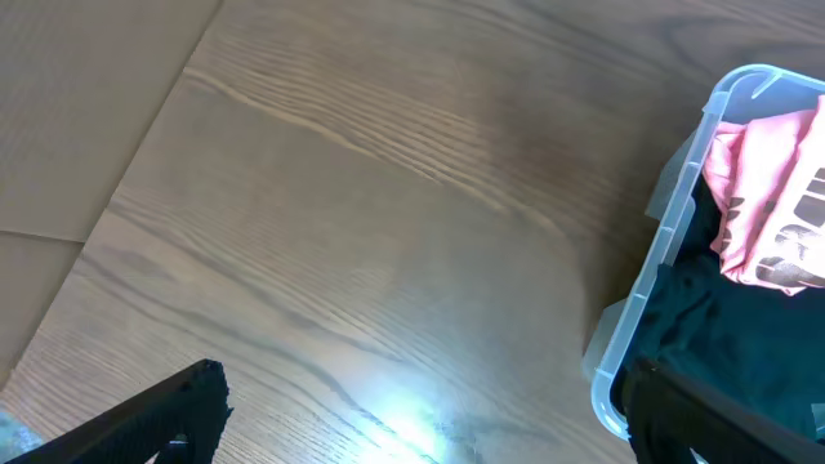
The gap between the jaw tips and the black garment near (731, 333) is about 27.9 centimetres.
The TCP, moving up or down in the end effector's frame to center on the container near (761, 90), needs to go 3.1 centimetres up.
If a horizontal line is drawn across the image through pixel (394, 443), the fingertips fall above it.
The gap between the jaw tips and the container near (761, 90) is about 36.7 centimetres.
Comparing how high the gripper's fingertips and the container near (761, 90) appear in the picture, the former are lower.
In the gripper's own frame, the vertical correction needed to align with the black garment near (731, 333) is 10.9 centimetres down.
